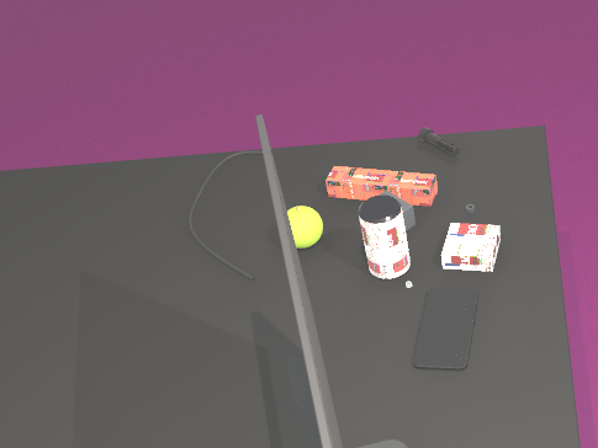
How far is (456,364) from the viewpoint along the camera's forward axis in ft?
4.612

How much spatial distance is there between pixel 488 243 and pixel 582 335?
77.0 cm

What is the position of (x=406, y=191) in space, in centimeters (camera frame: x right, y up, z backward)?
(17.9, 5.5, -169.9)

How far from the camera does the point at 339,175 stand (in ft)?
5.767

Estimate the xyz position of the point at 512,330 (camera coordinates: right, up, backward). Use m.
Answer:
(0.306, -0.153, -1.447)

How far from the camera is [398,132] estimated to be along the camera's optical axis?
296.5cm

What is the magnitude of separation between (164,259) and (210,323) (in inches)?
7.64

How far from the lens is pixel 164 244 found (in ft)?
5.775

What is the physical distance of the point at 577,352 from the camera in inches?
85.87

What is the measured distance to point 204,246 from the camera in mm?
1725

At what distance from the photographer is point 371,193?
1733mm

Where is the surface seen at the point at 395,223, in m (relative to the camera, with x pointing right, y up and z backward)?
(0.143, 0.001, -1.515)

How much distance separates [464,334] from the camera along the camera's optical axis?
4.752 feet

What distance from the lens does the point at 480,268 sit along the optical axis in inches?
61.11
